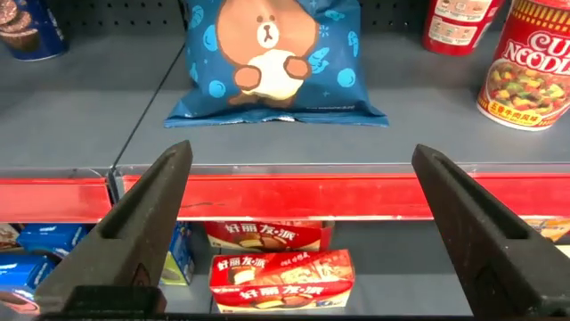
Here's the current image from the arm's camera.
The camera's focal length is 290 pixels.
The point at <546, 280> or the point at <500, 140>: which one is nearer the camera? point at <546, 280>
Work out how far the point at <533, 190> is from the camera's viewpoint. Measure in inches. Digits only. 10
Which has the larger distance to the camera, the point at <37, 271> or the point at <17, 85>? point at <37, 271>
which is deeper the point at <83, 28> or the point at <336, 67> point at <83, 28>
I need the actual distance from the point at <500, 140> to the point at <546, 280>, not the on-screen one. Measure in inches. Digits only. 10
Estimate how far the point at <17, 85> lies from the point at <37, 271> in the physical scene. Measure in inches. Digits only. 13
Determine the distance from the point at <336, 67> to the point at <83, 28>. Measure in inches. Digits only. 16
